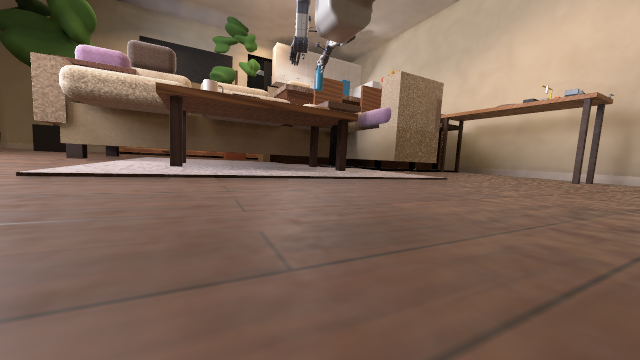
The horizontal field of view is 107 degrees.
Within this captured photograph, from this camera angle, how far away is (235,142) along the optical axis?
252.5 cm

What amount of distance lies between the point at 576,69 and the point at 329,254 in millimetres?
3890

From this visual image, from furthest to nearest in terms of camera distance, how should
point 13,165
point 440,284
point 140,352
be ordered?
point 13,165
point 440,284
point 140,352

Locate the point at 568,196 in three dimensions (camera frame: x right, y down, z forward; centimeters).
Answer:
(108.3, 7.2, 104.7)

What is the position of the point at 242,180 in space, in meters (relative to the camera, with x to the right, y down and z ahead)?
(-0.322, 0.002, 0.999)

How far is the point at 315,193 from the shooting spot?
74.4cm

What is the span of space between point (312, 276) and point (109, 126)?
8.590ft

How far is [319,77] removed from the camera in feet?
6.34

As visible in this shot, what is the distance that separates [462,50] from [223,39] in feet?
12.63

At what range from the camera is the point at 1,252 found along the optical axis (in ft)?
0.79

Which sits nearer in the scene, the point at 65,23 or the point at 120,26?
the point at 65,23

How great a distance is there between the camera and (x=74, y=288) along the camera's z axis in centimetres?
18.6

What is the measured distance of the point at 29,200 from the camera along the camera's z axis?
0.46m

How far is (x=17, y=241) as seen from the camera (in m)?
0.27

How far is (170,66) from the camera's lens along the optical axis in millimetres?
2686

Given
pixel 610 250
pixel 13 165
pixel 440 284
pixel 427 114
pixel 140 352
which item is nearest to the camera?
pixel 140 352

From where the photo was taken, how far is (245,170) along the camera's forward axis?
1.35 metres

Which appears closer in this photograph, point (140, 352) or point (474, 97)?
point (140, 352)

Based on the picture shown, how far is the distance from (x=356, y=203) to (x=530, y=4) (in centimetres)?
415.8

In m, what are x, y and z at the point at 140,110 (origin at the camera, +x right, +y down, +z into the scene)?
(-1.568, -0.607, 2.097)

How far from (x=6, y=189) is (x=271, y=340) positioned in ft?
2.65

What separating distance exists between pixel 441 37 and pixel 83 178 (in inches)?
196.81
